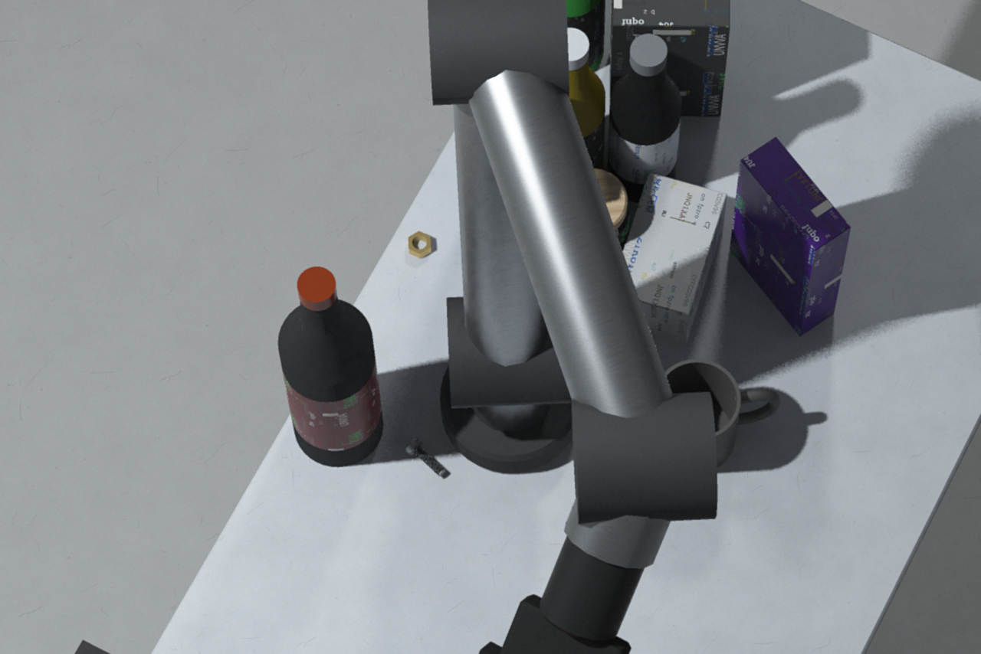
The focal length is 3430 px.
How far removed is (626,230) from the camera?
2894 millimetres

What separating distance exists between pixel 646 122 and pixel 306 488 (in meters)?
0.419

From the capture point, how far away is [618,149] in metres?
2.904

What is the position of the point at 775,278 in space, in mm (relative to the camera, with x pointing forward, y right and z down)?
(2894, 240, -41)

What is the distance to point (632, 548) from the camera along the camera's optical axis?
2.416m

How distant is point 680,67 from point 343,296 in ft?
3.296

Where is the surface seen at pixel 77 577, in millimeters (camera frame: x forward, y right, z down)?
(3731, -449, 273)

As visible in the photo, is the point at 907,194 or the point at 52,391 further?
the point at 52,391

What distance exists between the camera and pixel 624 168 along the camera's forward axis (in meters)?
2.927

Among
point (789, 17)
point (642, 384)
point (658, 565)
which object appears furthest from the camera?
point (789, 17)

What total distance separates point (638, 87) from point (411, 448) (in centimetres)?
35.9

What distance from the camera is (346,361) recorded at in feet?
8.881

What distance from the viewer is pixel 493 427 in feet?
9.383

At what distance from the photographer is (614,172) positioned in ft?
9.687

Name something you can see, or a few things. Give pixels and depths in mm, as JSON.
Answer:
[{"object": "box", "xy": [789, 236], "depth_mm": 2797}]

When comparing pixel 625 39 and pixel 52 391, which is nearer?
pixel 625 39

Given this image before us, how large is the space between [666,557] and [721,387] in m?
0.149

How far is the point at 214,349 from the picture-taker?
3832mm
